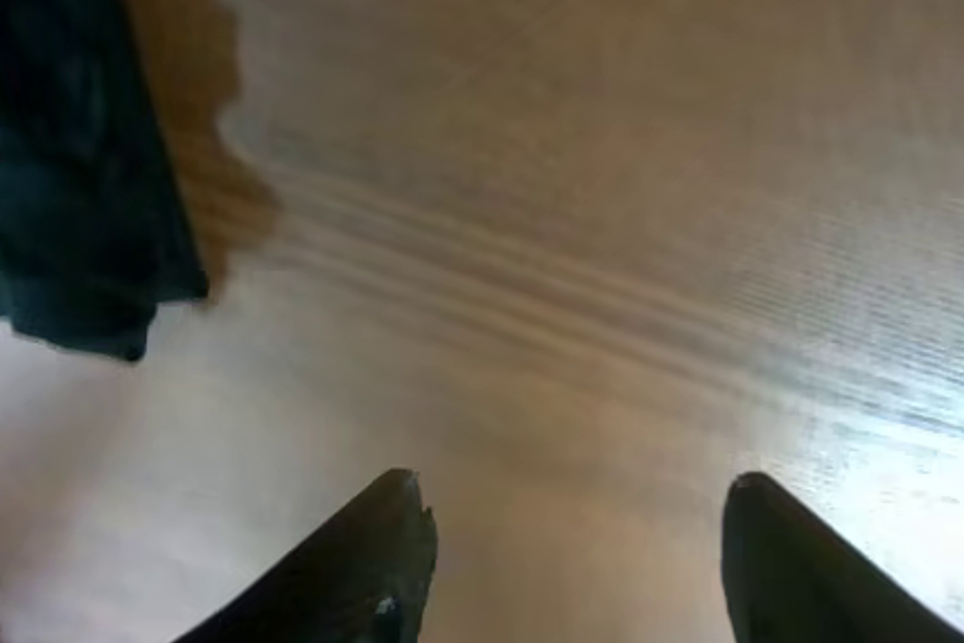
hand lateral shift for the cloth located at x=21, y=210 (inches; count right as positive):
-6.8
forward gap from the gripper tips along the tool axis to the cloth located at x=21, y=210 (inches):
5.3
